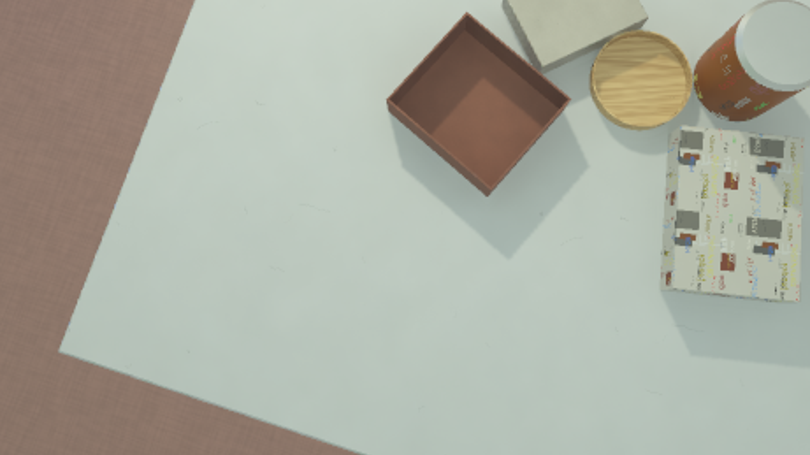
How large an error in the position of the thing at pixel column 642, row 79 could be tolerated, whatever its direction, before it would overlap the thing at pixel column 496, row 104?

About 0.028 meters

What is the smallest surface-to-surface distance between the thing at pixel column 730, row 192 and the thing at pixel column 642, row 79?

About 0.010 meters

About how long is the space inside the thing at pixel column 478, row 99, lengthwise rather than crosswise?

About 0.112 meters

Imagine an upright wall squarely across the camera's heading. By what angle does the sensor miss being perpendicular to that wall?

About 6 deg

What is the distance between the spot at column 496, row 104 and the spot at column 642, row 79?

About 0.131 meters

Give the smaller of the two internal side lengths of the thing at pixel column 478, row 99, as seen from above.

About 0.100 meters

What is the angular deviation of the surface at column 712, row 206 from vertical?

About 90 deg

